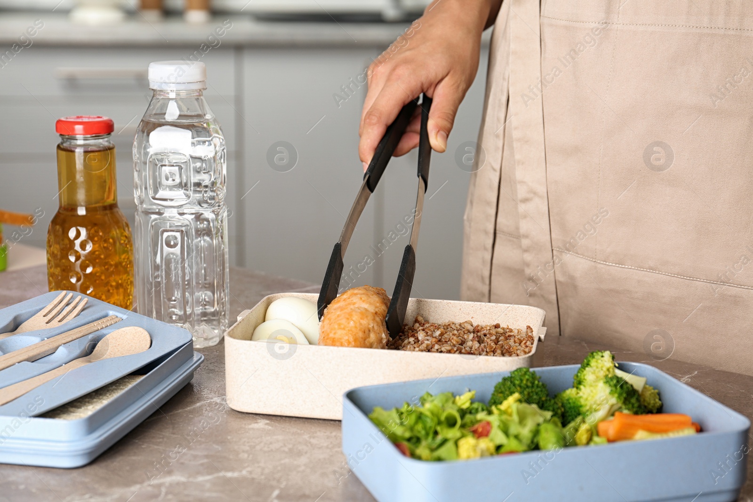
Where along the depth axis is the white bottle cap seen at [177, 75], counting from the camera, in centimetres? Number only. 72.7
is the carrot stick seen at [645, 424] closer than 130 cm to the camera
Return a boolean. true
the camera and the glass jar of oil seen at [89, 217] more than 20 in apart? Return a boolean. true
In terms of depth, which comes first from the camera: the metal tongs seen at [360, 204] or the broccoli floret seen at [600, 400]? broccoli floret
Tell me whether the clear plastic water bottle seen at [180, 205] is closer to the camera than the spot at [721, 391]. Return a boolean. false
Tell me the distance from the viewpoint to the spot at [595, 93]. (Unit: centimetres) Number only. 85.5
